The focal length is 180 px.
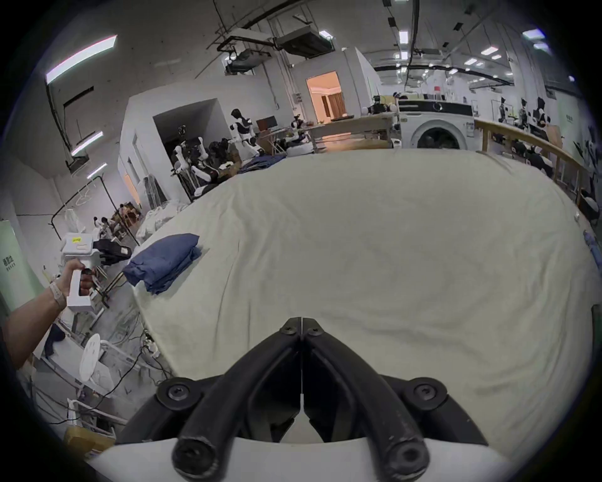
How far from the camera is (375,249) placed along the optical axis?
277 millimetres

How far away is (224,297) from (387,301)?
246mm

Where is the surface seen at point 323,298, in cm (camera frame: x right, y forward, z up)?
(3.0, 23.3, -7.8)

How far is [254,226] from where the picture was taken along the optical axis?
0.437 meters

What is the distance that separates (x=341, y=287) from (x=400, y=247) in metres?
0.122

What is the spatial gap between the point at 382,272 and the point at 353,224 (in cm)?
13.0

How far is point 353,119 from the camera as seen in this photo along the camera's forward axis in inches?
46.51

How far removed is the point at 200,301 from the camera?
26.7 centimetres

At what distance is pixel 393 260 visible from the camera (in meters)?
0.250

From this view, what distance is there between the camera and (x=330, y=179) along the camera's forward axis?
21.67 inches

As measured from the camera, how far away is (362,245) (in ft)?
0.958

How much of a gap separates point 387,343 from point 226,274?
0.932 feet

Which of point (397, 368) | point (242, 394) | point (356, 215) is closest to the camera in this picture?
point (242, 394)

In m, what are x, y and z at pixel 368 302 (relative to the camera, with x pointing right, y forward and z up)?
(0.087, 0.210, -0.078)

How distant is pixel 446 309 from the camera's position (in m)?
0.163

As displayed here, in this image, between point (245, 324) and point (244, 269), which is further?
point (244, 269)

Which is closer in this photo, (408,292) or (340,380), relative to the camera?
(340,380)

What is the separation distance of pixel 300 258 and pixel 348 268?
8.6 cm

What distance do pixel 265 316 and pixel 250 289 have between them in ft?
0.203

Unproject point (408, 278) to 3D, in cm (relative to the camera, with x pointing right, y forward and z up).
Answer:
(15.0, 21.7, -5.2)

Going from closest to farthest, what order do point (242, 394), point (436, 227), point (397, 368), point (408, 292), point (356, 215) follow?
point (242, 394) → point (397, 368) → point (408, 292) → point (436, 227) → point (356, 215)

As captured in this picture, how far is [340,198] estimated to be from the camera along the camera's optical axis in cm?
43.9

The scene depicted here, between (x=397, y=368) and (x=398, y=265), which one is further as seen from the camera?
(x=398, y=265)
